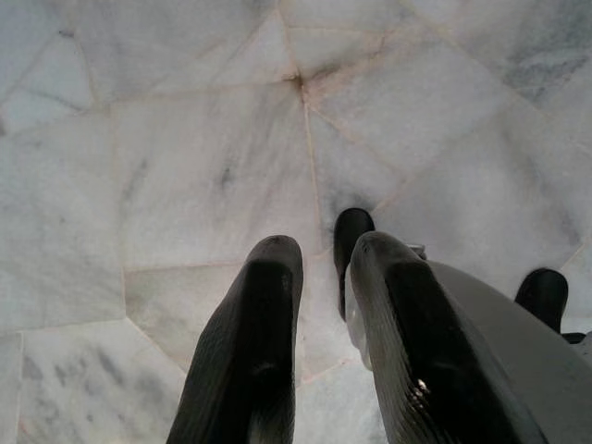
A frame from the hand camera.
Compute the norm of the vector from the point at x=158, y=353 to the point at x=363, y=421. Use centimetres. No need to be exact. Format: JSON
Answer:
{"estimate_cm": 39}
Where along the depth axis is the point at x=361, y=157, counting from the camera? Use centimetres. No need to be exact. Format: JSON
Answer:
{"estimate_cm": 66}
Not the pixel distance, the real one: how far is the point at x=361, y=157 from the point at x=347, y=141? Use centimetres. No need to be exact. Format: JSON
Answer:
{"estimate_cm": 4}
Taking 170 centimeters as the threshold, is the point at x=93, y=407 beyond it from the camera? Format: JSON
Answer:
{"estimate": false}
